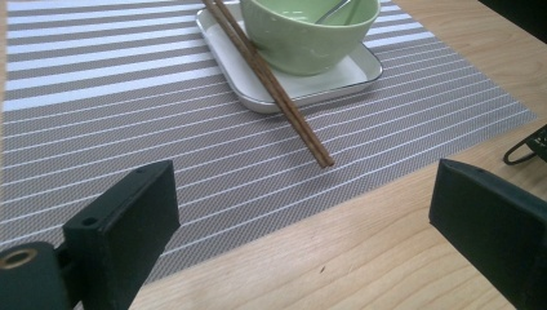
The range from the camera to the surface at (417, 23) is 37.5cm.
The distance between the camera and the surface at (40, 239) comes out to 15.4cm.
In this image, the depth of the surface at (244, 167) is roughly 20.0cm.
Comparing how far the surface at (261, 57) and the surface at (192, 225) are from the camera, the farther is the surface at (261, 57).
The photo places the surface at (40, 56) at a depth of 23.3cm.
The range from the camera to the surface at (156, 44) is 26.5cm.
